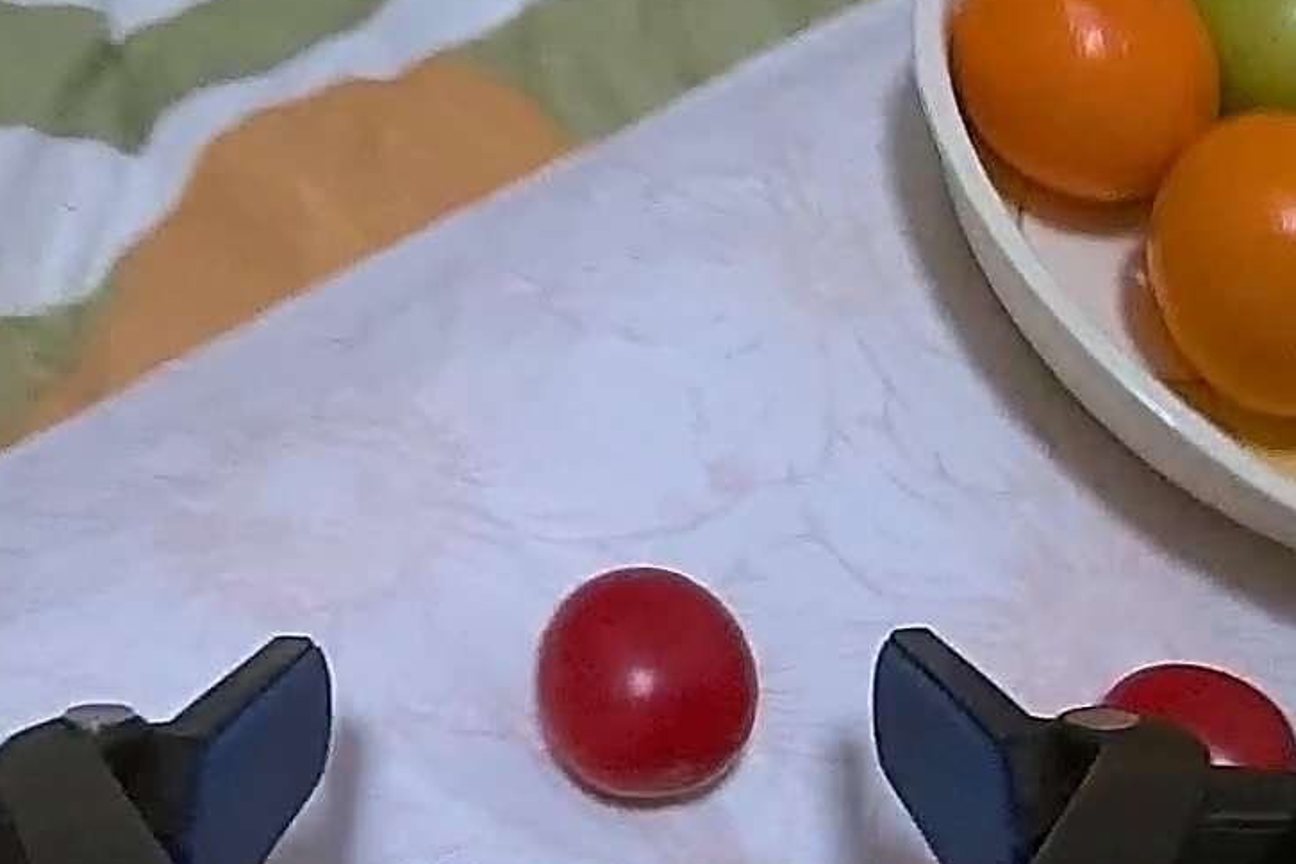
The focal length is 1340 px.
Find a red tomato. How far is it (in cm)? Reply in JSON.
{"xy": [645, 675], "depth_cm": 17.6}
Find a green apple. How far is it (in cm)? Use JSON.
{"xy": [1289, 6], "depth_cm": 25.7}
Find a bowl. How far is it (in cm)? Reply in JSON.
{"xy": [1259, 490], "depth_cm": 19.5}
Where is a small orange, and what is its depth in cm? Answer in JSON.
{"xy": [1289, 256], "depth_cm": 20.8}
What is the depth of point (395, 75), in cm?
48.6
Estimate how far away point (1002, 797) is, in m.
0.111
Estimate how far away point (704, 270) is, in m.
0.250
